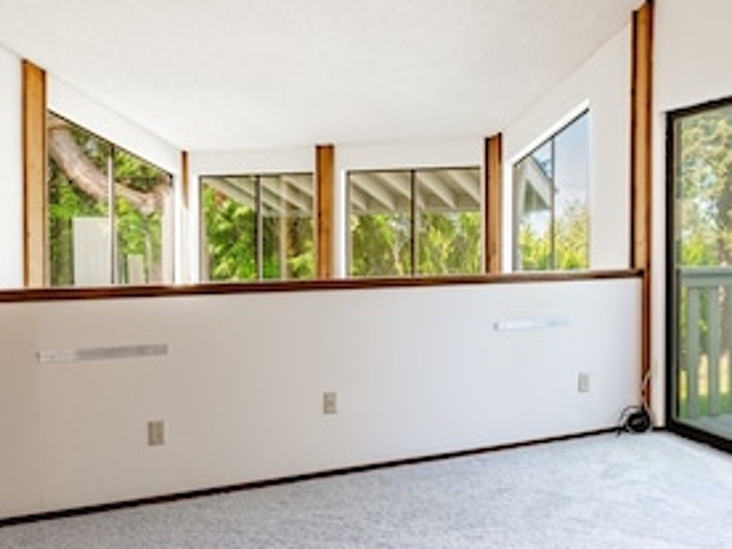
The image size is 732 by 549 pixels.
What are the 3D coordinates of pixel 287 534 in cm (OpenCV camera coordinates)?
(-27, 103, 313)

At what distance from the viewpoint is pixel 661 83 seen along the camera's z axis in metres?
4.25

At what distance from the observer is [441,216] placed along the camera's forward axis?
30.5 feet

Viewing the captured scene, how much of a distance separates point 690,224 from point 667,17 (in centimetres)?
130

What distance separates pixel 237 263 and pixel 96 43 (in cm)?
516

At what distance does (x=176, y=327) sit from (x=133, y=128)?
5.62 m

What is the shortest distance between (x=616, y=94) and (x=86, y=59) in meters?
4.11

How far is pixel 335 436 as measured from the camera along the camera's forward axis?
3896mm

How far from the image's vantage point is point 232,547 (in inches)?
120

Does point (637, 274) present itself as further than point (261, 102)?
No

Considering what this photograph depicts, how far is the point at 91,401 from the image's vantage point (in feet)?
11.9

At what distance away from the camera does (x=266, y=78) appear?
22.0ft

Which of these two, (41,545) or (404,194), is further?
(404,194)

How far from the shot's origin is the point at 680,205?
418 cm

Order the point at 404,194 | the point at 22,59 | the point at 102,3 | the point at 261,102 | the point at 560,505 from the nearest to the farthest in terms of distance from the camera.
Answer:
the point at 560,505, the point at 102,3, the point at 22,59, the point at 261,102, the point at 404,194

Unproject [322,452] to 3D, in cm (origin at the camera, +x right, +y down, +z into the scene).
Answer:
(-18, 88, 388)

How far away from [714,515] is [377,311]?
75.6 inches

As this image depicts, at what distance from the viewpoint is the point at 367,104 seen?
743 cm

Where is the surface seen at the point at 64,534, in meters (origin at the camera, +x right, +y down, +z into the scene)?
(-1.13, 1.03, 3.37)

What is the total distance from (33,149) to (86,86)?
93 cm

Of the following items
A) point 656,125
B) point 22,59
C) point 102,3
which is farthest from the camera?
point 22,59

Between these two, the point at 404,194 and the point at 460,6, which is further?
the point at 404,194

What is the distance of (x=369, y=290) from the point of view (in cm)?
393
